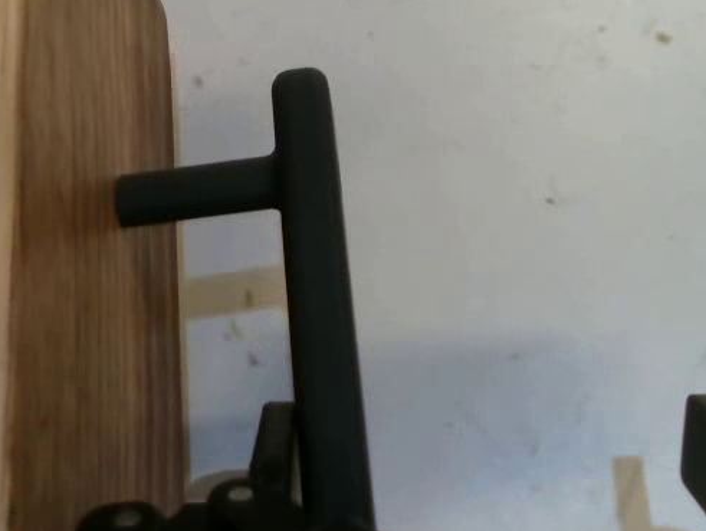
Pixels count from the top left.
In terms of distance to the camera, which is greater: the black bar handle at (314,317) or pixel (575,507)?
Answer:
pixel (575,507)
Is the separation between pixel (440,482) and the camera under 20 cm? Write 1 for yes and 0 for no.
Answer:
0
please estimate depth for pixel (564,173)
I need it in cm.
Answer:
roughly 27.5 cm
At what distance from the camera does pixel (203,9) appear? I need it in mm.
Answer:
roughly 319 mm
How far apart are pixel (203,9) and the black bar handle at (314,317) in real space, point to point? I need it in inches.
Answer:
roughly 7.1 in
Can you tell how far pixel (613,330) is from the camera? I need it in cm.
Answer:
roughly 25.5 cm
